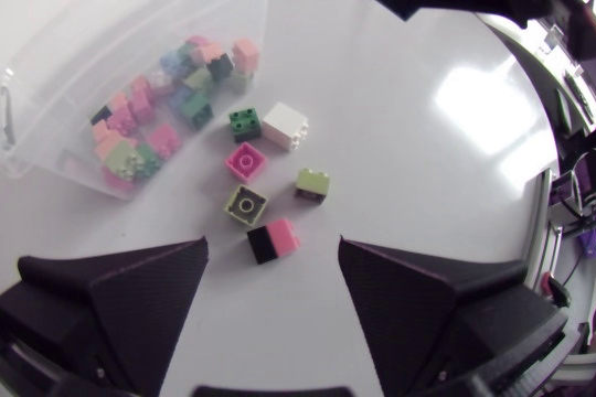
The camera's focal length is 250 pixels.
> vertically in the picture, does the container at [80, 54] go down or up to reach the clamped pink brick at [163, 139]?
Down.
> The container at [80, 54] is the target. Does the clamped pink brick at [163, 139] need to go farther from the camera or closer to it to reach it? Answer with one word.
Farther.
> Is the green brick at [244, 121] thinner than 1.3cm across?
Nope.
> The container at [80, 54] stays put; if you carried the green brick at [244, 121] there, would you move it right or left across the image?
Left.
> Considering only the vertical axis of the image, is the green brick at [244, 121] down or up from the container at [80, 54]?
Down.
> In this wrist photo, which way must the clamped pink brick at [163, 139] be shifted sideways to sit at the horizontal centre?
Right.
